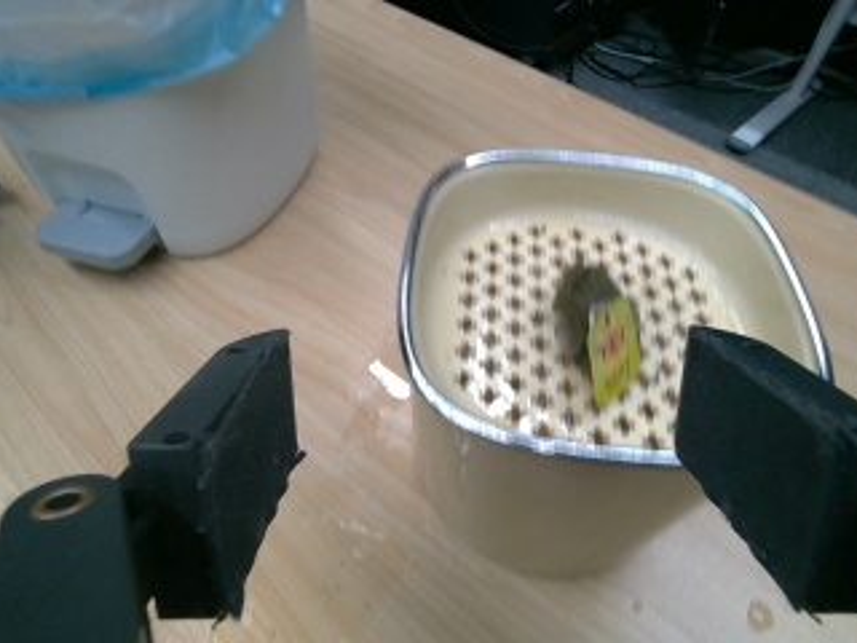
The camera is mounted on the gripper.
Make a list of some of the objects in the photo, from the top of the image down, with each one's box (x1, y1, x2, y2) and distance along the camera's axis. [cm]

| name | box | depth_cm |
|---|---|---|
| beige square container | [399, 150, 830, 576] | 17.0 |
| used tea bag | [554, 265, 643, 410] | 19.4 |

